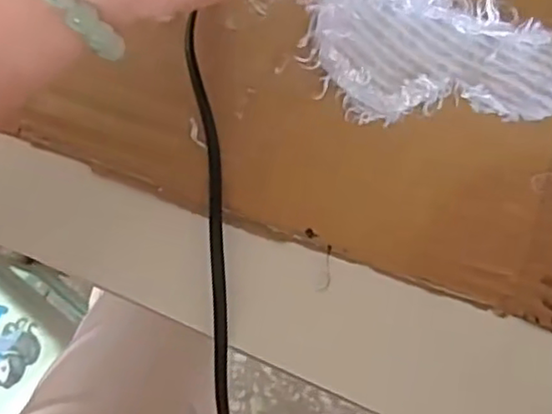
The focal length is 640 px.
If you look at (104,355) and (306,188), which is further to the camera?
(104,355)

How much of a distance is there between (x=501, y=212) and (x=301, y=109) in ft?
0.34

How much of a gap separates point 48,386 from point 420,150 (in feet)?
1.13

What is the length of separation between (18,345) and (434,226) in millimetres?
674

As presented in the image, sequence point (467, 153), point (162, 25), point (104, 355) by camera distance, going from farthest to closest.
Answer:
1. point (104, 355)
2. point (162, 25)
3. point (467, 153)

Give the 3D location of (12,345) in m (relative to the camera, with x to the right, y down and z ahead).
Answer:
(-0.298, 0.157, 0.826)

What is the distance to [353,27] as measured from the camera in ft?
1.01

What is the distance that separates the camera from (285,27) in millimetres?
321

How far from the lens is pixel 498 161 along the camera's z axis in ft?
0.92

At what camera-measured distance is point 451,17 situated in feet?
0.99

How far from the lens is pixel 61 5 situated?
221 millimetres

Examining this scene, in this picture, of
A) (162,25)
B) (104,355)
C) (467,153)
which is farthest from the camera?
(104,355)

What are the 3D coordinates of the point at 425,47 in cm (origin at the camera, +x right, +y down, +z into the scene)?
(7.5, -8.0, 30.6)

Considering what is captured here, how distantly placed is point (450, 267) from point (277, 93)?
0.378ft

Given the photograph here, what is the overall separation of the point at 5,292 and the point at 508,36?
73.4 centimetres

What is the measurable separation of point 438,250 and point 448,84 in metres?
0.08

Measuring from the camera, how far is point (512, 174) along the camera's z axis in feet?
0.91

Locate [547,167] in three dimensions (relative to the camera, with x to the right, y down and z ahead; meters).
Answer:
(0.125, -0.018, 0.278)

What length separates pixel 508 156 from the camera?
0.922 feet

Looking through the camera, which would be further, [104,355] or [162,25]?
[104,355]

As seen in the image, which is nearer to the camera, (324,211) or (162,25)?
(324,211)

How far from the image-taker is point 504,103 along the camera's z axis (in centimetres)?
28.7

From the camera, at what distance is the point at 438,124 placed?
0.952 feet
